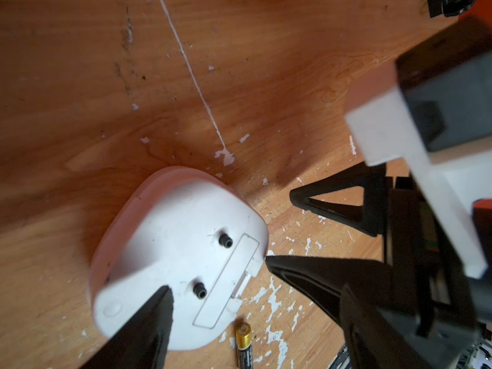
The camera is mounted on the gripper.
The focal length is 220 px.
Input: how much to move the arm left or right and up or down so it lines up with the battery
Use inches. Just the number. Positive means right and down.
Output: -0.5, 4.6
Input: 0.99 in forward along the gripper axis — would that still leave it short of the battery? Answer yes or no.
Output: Yes
